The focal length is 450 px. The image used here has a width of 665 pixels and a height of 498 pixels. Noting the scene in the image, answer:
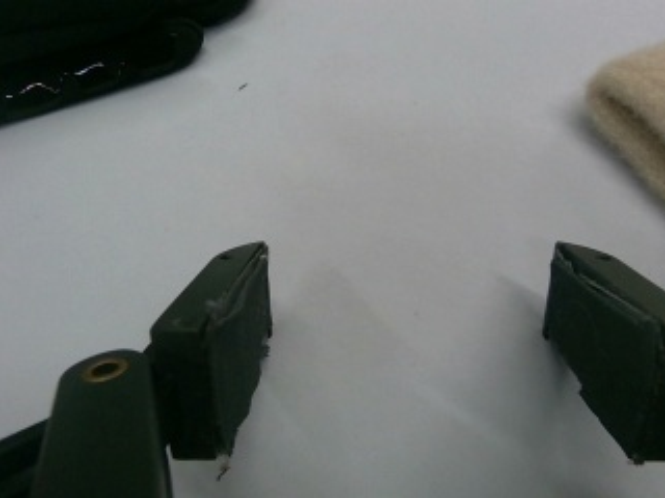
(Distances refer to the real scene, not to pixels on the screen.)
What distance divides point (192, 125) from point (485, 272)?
0.099m

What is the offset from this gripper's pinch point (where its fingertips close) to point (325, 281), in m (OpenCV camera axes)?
(-0.020, -0.001, 0.002)

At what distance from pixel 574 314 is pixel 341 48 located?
121 mm

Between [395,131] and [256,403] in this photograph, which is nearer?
[256,403]

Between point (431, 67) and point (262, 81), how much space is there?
0.186 feet

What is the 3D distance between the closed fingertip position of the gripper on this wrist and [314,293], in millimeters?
23

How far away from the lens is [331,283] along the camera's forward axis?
11.2 centimetres

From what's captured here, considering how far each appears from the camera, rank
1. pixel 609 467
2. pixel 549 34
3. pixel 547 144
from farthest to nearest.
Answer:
pixel 549 34, pixel 547 144, pixel 609 467

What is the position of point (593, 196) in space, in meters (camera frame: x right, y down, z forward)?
(0.073, -0.015, 0.120)

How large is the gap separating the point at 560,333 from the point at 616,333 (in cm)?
1.7

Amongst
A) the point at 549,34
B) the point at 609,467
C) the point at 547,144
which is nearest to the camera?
the point at 609,467

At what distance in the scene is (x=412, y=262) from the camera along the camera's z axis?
0.114 meters

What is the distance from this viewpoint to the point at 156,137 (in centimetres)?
14.2

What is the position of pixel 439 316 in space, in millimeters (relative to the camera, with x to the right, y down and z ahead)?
(26, 16, 106)

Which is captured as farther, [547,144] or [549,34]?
[549,34]

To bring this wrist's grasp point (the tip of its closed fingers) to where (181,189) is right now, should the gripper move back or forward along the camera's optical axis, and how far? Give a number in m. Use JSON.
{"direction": "forward", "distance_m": 0.020}

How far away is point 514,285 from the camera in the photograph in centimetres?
10.8

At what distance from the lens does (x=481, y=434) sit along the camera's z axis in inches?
3.62

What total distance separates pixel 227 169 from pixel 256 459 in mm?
79

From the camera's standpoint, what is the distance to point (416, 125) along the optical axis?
0.137 m

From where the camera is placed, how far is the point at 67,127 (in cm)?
14.7

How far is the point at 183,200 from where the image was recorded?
0.129 metres

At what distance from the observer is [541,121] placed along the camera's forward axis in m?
0.135

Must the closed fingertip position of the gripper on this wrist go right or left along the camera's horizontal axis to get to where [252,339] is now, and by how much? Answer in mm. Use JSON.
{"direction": "left", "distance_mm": 32}

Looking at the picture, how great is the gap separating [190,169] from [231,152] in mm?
13

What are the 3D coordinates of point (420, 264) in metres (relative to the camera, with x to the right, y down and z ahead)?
(0.023, 0.004, 0.113)

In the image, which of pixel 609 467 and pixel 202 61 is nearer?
pixel 609 467
